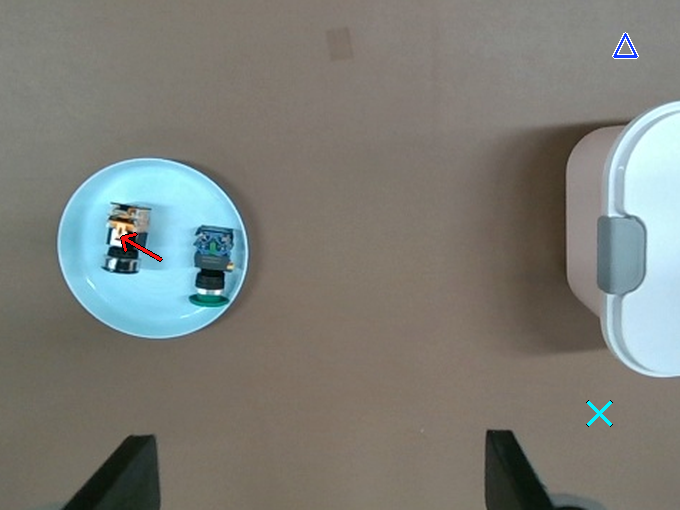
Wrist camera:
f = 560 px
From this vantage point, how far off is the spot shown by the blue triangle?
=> 0.547 m
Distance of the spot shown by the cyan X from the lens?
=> 0.646 m
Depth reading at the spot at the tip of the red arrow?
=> 0.536 m
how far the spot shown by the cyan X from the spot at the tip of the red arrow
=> 0.564 m
